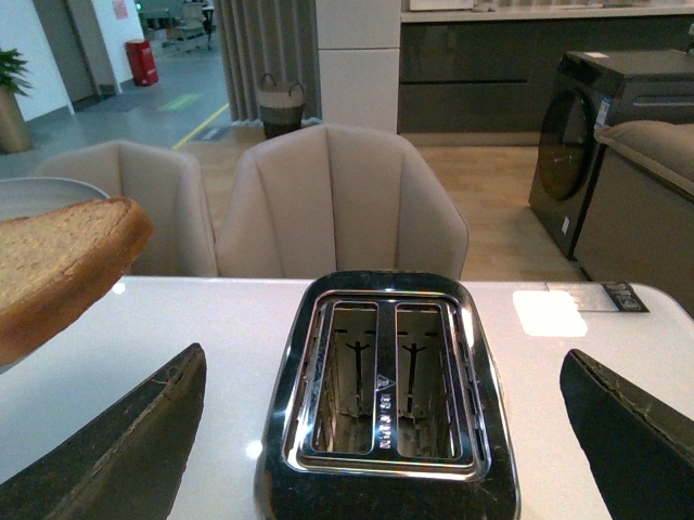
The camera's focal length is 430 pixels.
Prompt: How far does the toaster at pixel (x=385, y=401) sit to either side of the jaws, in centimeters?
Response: right by 1.7 cm

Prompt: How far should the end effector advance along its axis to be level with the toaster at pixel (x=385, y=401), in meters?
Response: 0.126 m

